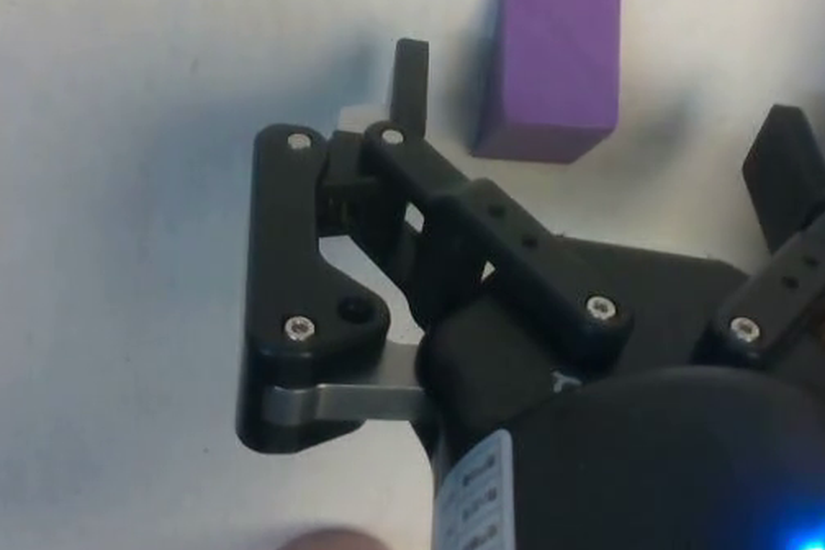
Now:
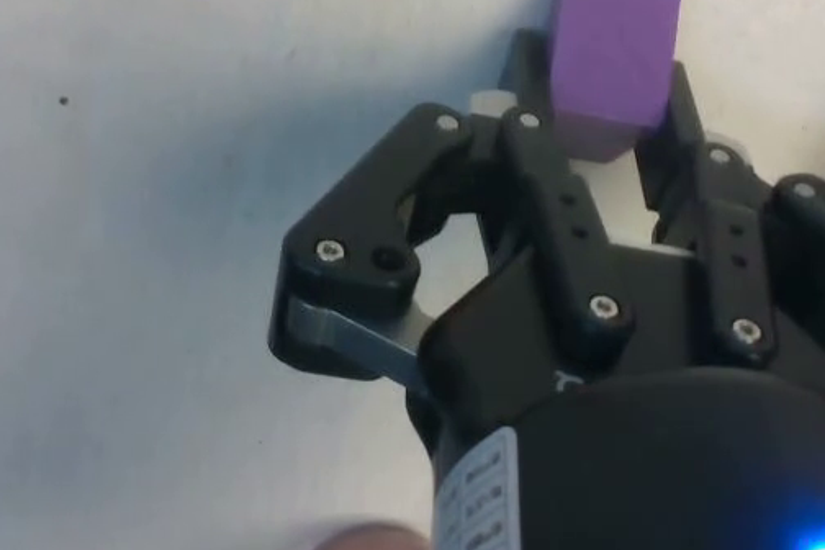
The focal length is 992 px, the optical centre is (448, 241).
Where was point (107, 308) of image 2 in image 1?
[38, 323]
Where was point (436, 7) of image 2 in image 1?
[336, 11]
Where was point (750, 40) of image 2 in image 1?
[656, 31]
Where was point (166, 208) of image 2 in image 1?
[86, 221]
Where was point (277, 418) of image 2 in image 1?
[220, 426]
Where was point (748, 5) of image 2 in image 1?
out of view
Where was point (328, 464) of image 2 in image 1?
[276, 470]
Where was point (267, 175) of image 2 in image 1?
[184, 185]
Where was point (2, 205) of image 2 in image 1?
out of view
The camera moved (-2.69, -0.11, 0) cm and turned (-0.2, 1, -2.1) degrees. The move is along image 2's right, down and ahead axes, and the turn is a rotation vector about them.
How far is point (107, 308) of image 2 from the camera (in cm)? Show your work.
Match in image 1: (38, 323)
Lens distortion: small
With the camera's turn undone = (38, 323) rotated by (0.2, -1, 2.1) degrees = (15, 305)
Disparity in x = 15 - 107 = -92 px
Pixels from centre = 15 - 448 = -433 px
Depth = (focal length * move right - pixels from centre * move ahead) / disparity = (992 * (-2.69) - (-433) * 0) / (-92) = (-2668.48 - 0) / (-92) = -2668.48 / (-92) = 29.0 cm
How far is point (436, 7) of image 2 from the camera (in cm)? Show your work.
Match in image 1: (336, 11)
Lens distortion: small
With the camera's turn undone = (336, 11) rotated by (0.2, -1, 2.1) degrees = (327, 3)
Disparity in x = 327 - 436 = -109 px
Pixels from centre = 327 - 448 = -121 px
Depth = (focal length * move right - pixels from centre * move ahead) / disparity = (992 * (-2.69) - (-121) * 0) / (-109) = (-2668.48 - 0) / (-109) = -2668.48 / (-109) = 24.5 cm
